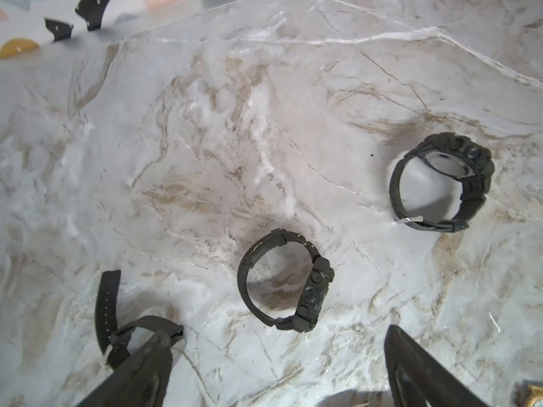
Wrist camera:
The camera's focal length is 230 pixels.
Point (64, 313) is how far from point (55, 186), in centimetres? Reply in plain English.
From point (55, 186) to point (64, 313) it is 11.9 centimeters.
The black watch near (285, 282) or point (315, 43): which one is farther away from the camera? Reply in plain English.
Looking at the black watch near (285, 282) and point (315, 43), the one further back is point (315, 43).
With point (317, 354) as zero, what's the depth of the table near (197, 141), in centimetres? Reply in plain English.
Along the optical axis, the table near (197, 141) is offset behind point (317, 354) by 4.5 centimeters.
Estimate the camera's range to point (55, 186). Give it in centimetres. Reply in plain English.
The z-distance from the camera to point (55, 186) is 23.5 centimeters.
